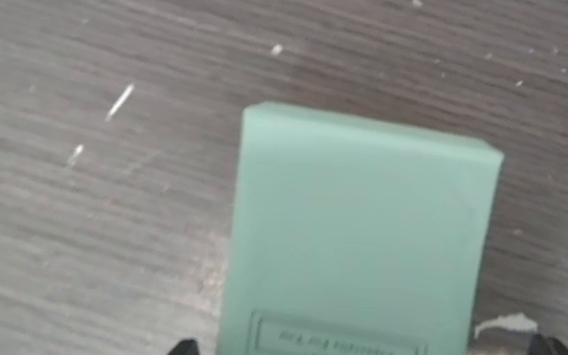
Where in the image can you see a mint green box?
(353,252)

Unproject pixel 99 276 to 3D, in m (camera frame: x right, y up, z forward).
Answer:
(-0.046, -0.023, 0.140)

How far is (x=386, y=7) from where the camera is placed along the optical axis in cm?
10.7

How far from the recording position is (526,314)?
0.114 metres

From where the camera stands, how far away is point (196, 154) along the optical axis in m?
0.126

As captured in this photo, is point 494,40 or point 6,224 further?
point 6,224

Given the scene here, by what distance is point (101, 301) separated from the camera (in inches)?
5.55

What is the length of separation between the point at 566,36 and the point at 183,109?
97 mm

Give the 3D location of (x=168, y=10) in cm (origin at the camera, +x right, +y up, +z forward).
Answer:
(-2.8, 4.0, 12.0)

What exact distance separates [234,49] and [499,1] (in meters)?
0.067

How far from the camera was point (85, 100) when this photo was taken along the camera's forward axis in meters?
0.131

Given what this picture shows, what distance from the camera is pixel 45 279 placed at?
0.143 m

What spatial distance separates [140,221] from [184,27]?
0.158ft

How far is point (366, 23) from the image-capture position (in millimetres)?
109

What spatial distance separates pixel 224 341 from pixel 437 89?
6.8 cm

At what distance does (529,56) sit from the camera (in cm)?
10.0
